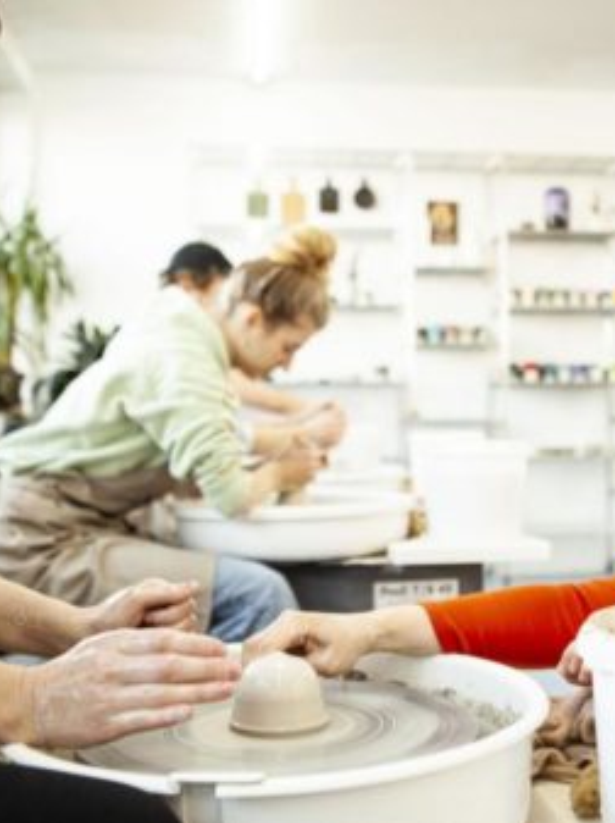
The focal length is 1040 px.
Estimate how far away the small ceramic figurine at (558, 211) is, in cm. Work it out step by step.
Edge pixels: (557, 185), (556, 231)
Actual size ≈ 27.3 cm
Size in the image = √((557 - 556)² + (231 - 185)²) = 46 px
Depth = focal length × actual size / size in the image = 1040 × 27.3 / 46 = 617.2 cm
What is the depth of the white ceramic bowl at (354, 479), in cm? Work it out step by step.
Edge pixels: (315, 478), (408, 478)
Actual size ≈ 33.0 cm
Size in the image = 408 - 315 = 93 px
Depth = focal length × actual size / size in the image = 1040 × 33.0 / 93 = 369.0 cm
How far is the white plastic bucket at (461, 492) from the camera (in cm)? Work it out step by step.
Edge pixels: (412, 484), (526, 484)
Actual size ≈ 27.3 cm
Size in the image = 526 - 412 = 114 px
Depth = focal length × actual size / size in the image = 1040 × 27.3 / 114 = 249.1 cm
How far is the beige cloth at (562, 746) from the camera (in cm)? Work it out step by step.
Edge pixels: (573, 687), (583, 821)
Actual size ≈ 14.5 cm
Size in the image = √((583 - 573)² + (821 - 687)²) = 134 px
Depth = focal length × actual size / size in the image = 1040 × 14.5 / 134 = 112.5 cm
